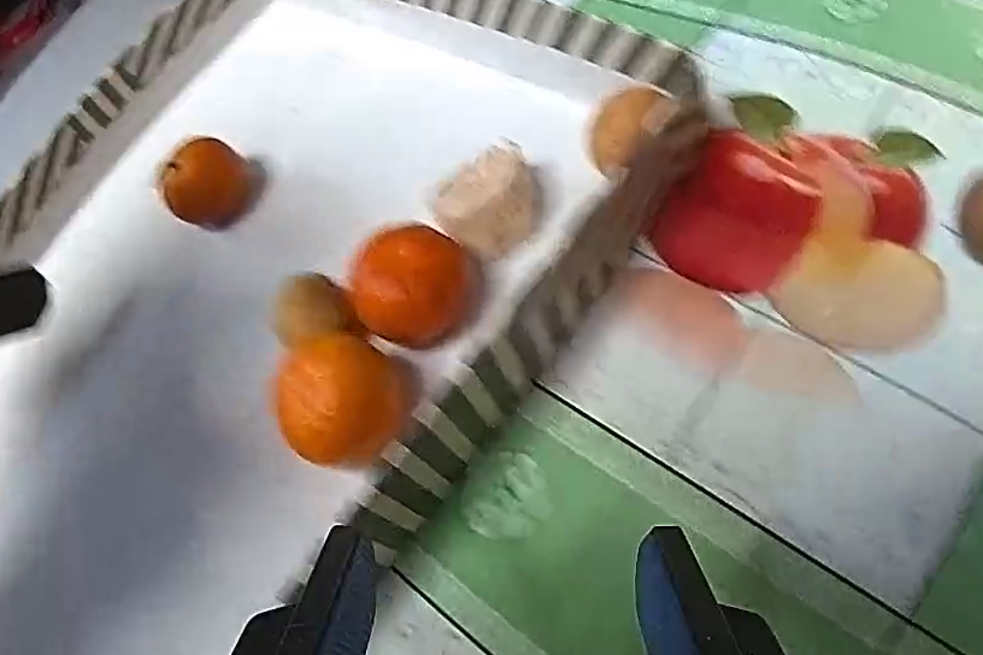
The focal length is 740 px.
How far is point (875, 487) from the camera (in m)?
0.151
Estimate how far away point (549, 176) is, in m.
0.219
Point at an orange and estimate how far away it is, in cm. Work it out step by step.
Pixel: (411, 279)
Edge pixels: (355, 257), (467, 313)
Size in pixels = sqrt((467 - 355)**2 + (313 - 257)**2) = 125 px
Actual size ~ 3.3 cm
Depth = focal length * actual size / size in pixels = 740 * 3.3 / 125 = 19.5 cm
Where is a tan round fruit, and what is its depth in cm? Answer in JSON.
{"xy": [631, 116], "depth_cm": 19.1}
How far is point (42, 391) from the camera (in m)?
0.250
